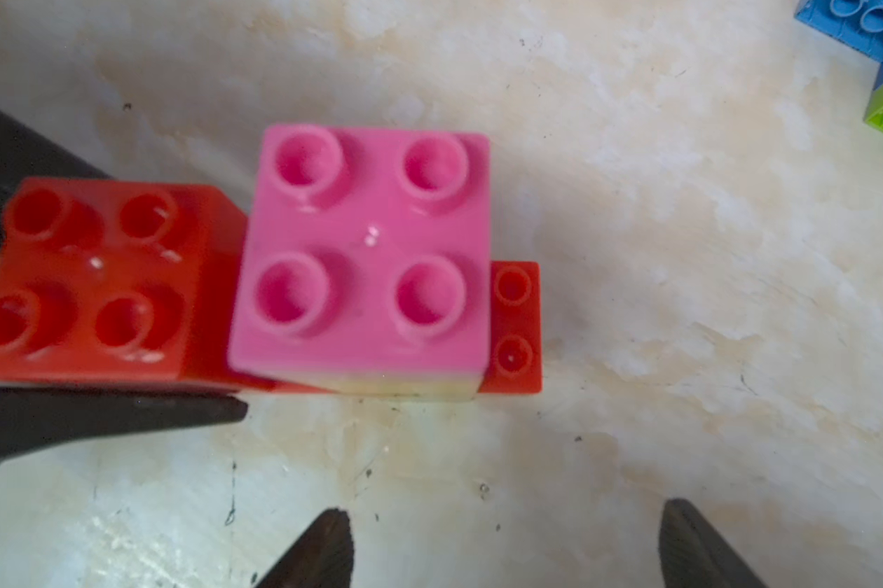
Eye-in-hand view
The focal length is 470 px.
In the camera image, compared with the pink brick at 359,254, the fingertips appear lower.
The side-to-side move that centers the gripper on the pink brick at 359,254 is 20 mm left.
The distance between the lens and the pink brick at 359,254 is 64 mm.
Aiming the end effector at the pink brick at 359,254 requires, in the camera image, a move up.
